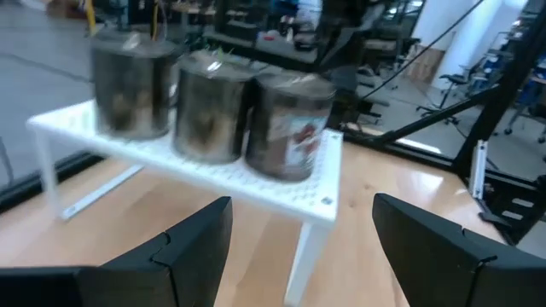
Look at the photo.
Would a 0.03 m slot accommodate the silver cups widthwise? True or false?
False.
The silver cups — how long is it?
0.107 m.
